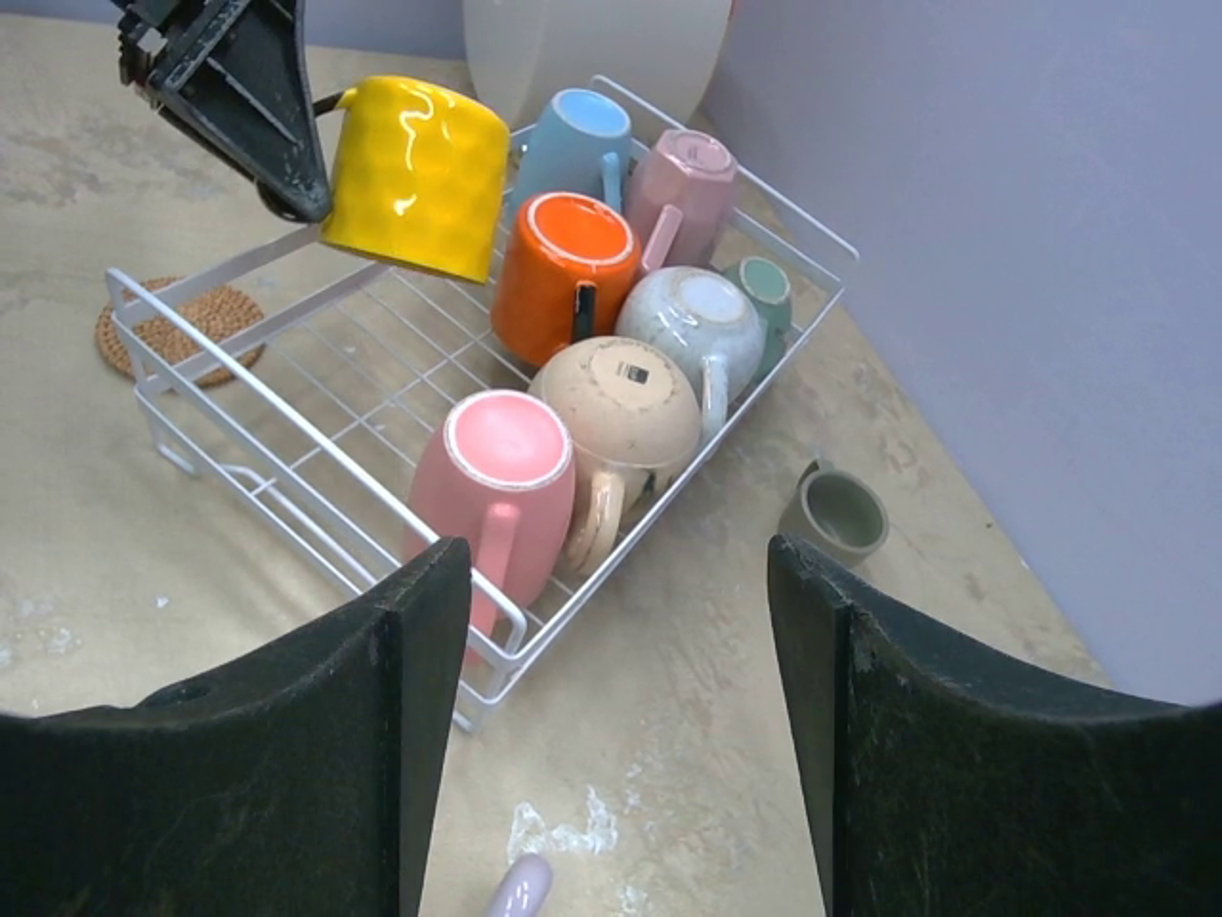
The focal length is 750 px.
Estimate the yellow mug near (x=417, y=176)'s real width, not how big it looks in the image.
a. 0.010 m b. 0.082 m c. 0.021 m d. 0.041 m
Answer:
b
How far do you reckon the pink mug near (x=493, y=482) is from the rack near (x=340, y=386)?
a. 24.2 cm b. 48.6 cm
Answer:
a
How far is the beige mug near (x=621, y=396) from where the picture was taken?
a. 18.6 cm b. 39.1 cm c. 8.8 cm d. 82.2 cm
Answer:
b
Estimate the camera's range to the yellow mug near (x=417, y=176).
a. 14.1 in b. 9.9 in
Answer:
a
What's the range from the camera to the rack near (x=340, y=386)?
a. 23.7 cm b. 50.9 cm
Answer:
b
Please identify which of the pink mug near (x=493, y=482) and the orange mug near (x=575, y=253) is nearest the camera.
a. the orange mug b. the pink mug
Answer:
b
